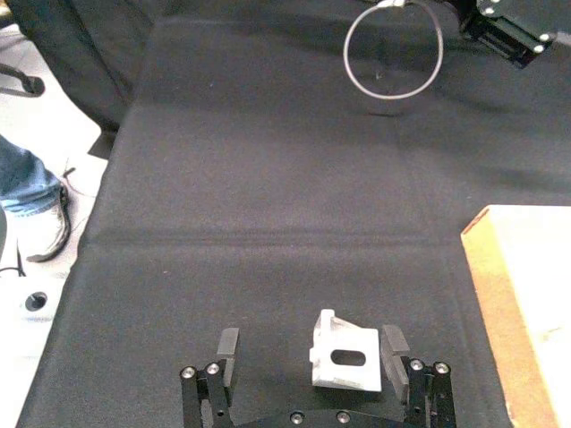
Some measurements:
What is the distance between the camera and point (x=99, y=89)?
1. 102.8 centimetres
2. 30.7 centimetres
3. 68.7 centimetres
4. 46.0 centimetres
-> 1
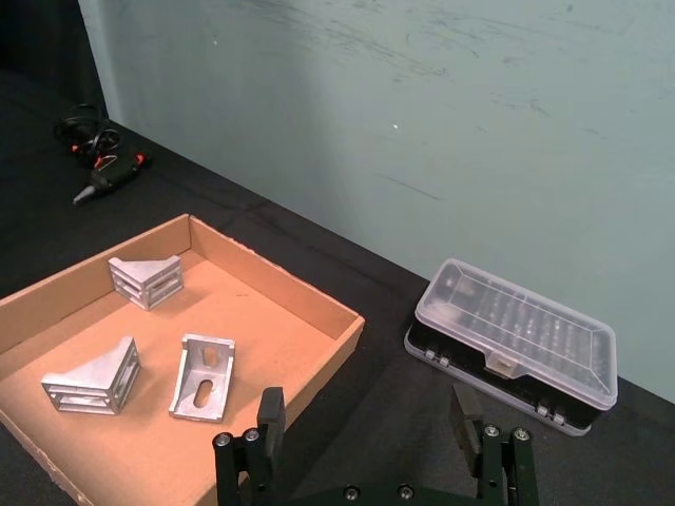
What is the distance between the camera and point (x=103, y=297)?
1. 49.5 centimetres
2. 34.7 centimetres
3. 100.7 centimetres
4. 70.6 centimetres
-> 2
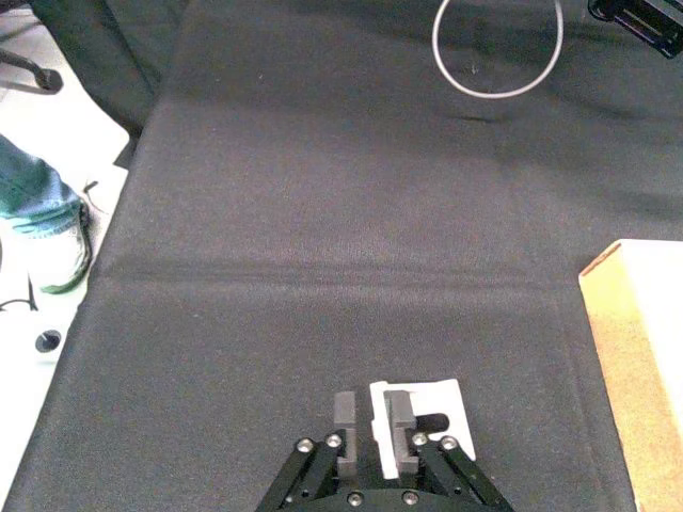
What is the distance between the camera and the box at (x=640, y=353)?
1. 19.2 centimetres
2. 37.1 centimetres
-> 1
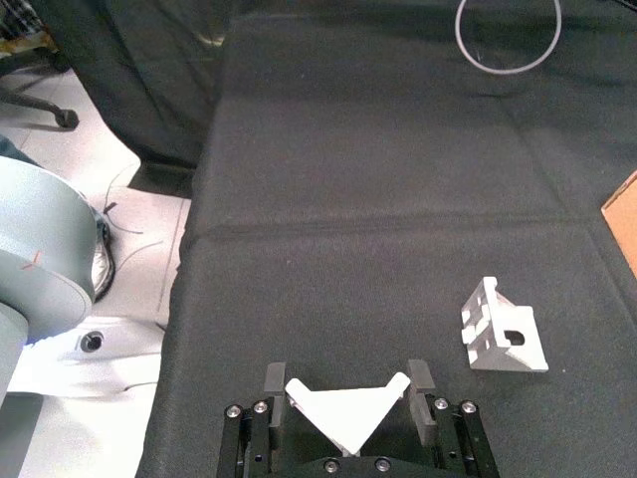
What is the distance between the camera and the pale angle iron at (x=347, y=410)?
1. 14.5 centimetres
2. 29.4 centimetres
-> 1
